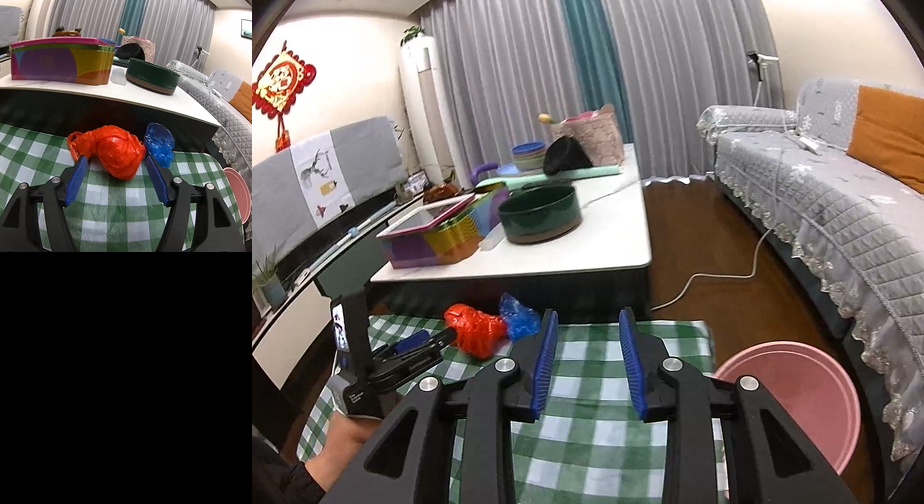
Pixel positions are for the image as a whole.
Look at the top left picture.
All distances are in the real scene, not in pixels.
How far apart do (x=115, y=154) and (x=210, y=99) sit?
99.6cm

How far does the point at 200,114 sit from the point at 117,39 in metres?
1.813

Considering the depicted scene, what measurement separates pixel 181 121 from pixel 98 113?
0.153 m

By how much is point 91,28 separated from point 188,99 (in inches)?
74.37

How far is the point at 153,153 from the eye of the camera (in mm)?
196

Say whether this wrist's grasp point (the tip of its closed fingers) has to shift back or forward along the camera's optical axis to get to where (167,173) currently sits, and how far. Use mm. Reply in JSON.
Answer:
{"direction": "back", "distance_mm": 43}

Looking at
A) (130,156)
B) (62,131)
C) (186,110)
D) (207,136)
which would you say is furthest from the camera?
(207,136)

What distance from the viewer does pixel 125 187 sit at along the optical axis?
0.168m

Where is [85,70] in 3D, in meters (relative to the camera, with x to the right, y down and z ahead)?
(-0.069, -0.096, 0.181)

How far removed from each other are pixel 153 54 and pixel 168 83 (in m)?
0.525

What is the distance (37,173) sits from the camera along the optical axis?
0.137 meters

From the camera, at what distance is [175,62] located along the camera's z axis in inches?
54.12

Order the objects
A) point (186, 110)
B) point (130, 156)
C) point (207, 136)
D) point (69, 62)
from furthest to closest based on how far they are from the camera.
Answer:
point (207, 136) → point (186, 110) → point (69, 62) → point (130, 156)

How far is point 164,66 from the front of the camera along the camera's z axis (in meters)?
1.832

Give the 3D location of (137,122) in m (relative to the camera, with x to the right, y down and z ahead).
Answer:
(0.021, -0.005, 0.207)

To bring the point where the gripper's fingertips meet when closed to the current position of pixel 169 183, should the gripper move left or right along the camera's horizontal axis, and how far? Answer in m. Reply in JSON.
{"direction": "right", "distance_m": 0.042}

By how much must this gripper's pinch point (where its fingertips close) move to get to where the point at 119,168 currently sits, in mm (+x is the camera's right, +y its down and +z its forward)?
(2, 17, 13)

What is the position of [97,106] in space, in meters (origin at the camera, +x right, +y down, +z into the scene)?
(-0.045, -0.031, 0.183)

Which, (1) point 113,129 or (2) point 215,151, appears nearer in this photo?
(1) point 113,129

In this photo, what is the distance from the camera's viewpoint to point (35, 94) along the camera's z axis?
15.7cm

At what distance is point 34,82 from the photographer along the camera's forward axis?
16.6cm

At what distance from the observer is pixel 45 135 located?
19.9 centimetres

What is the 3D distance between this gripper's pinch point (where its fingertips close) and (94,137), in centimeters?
4.5

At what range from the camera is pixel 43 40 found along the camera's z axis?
0.127m

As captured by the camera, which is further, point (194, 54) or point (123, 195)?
point (194, 54)

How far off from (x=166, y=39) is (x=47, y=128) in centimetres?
216.0

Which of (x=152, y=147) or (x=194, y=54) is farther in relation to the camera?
(x=194, y=54)
